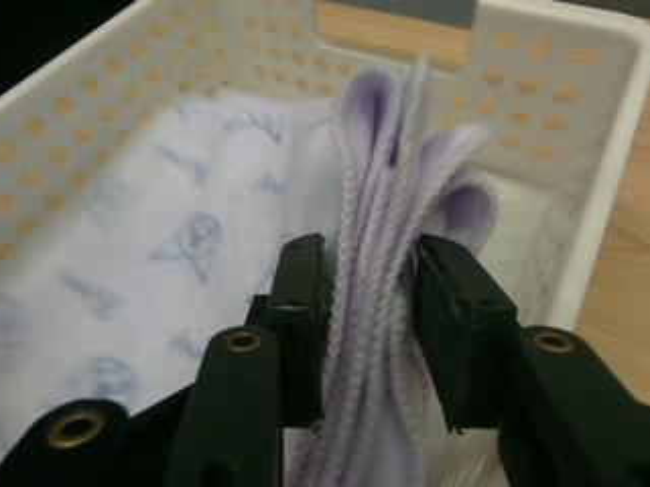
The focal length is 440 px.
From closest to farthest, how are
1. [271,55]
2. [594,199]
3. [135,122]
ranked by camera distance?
1. [594,199]
2. [135,122]
3. [271,55]

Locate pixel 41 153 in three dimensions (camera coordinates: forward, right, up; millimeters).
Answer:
(188, -120, 38)

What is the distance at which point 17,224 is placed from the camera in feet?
0.62

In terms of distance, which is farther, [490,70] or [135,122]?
[135,122]

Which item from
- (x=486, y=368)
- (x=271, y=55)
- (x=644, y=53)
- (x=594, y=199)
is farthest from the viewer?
(x=271, y=55)

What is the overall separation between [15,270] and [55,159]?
5.2 cm

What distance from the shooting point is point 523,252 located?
0.642 feet

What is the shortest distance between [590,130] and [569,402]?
0.15 meters

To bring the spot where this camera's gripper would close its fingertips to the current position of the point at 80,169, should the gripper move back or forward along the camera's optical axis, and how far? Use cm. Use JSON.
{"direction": "forward", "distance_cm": 9.3}

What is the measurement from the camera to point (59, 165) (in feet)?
0.65

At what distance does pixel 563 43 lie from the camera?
164 mm

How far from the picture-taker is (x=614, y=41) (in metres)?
0.15

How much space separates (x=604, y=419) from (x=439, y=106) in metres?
0.18

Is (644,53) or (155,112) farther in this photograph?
(155,112)

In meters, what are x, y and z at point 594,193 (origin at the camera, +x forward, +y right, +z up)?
(0.113, 0.070, 0.013)

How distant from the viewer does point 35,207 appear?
0.636ft

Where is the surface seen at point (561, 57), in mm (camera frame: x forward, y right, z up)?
(168, 91, 72)

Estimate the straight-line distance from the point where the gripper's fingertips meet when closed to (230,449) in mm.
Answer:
69

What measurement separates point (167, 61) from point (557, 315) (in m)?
0.21

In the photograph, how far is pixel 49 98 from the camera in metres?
0.18

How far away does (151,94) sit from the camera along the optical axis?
223mm

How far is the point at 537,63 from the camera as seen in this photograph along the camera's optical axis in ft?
0.57

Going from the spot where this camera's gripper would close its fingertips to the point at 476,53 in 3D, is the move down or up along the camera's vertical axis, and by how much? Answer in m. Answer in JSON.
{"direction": "up", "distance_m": 0.087}

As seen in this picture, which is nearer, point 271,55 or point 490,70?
point 490,70

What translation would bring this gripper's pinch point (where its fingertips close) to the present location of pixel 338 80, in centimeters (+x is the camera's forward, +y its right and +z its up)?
(12.3, -0.4, 9.4)

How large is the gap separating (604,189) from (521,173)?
104 millimetres

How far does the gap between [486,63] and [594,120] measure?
0.05 metres
